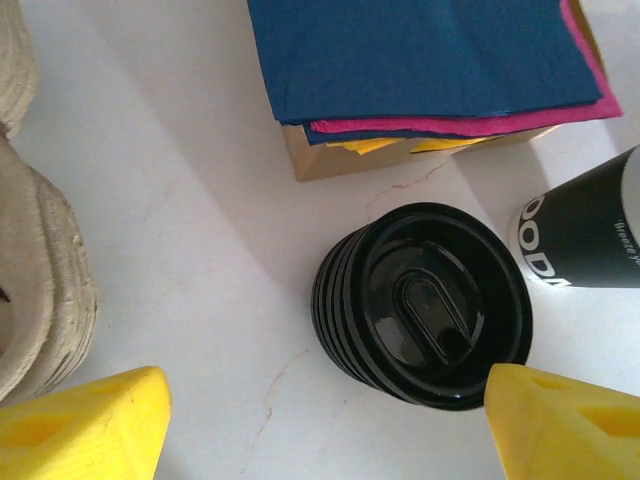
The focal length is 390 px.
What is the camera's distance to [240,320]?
22.0cm

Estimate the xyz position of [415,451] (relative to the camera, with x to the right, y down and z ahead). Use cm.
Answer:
(5.6, 12.6, 23.2)

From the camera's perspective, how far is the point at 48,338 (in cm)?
13.2

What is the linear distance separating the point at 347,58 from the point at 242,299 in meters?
0.138

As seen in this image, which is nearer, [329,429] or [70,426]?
[70,426]

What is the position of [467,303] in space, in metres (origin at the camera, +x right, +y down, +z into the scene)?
(0.074, 0.032, 0.199)

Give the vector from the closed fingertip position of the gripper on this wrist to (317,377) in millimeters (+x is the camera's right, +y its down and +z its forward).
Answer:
(-3, 44, 132)

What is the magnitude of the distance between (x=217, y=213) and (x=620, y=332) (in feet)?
0.992

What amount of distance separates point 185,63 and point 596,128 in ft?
1.067

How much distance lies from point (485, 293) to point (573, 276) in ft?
0.268

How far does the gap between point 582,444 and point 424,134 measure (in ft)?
0.541

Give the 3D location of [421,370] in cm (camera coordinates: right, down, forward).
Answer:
(4.5, 5.8, 17.5)

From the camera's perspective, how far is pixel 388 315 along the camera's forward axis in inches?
6.98

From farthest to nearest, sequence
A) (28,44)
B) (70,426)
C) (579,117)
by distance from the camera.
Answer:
(579,117) > (28,44) > (70,426)

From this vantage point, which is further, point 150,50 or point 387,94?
point 150,50

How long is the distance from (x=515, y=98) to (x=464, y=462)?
8.57 inches

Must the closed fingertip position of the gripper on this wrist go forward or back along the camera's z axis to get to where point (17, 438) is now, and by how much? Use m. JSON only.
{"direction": "back", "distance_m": 0.027}

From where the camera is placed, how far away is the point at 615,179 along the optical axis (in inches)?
7.79

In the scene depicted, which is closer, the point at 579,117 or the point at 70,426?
the point at 70,426

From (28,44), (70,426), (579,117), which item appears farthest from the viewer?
(579,117)

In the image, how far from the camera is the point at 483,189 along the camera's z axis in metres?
0.282

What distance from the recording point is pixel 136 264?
0.211 metres

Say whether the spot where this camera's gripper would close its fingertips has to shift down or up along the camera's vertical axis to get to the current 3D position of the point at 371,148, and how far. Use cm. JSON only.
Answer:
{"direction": "up", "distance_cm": 7.9}

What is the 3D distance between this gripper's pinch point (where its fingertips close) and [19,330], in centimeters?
9.9

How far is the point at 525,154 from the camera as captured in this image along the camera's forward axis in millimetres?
298

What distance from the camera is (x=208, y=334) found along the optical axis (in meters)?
0.214

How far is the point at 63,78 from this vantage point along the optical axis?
0.220 metres
